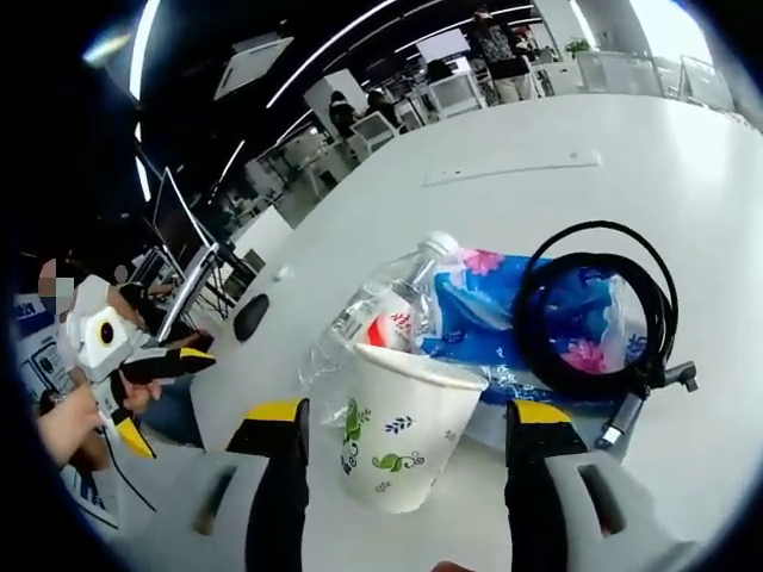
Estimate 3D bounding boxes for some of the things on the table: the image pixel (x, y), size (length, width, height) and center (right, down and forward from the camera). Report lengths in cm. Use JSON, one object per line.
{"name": "white paper cup", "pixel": [407, 414], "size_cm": [7.9, 4.9, 8.2], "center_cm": [1.5, 8.0, 10.6]}

